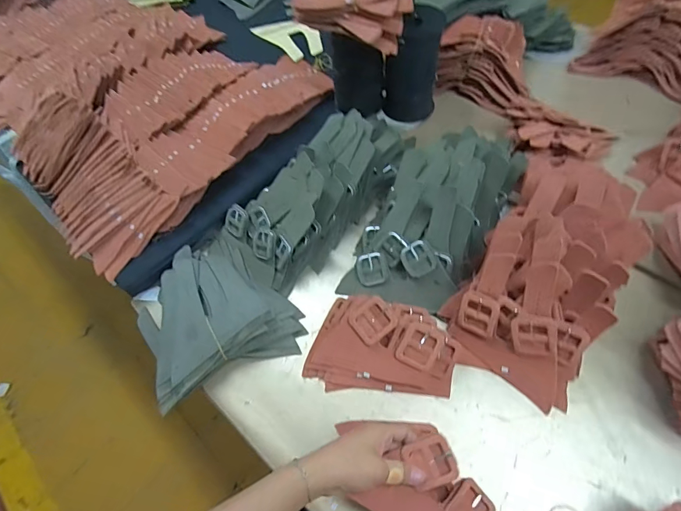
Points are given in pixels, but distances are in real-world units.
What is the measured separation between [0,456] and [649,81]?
195.3 centimetres

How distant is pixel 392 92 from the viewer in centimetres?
73.4

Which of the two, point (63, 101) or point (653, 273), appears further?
point (63, 101)

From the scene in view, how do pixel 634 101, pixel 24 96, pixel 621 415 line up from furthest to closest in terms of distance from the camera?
pixel 24 96, pixel 634 101, pixel 621 415

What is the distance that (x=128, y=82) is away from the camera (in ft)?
2.597

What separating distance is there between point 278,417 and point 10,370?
140.1cm

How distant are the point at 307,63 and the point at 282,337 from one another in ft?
2.016

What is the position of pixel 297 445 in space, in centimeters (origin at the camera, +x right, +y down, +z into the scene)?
(-5.3, 23.4, 48.8)

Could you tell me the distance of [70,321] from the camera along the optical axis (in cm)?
148.1

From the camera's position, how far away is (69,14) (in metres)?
1.020

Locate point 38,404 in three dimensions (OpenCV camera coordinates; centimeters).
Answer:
(-101.3, 50.1, 133.2)

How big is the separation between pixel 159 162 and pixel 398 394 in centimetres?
54.0

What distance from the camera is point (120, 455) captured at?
3.866 ft

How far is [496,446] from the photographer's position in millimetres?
468

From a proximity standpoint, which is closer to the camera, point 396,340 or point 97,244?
point 396,340

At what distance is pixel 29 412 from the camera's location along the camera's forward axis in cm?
131.5

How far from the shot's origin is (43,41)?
3.136 feet

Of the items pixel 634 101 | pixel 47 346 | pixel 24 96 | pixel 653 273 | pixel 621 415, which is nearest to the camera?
pixel 621 415

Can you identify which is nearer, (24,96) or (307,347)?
(307,347)

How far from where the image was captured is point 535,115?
68.0 cm

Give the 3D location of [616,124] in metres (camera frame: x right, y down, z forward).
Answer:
(0.505, -0.240, 0.726)

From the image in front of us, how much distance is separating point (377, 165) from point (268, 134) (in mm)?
219

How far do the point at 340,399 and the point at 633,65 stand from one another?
0.804 meters
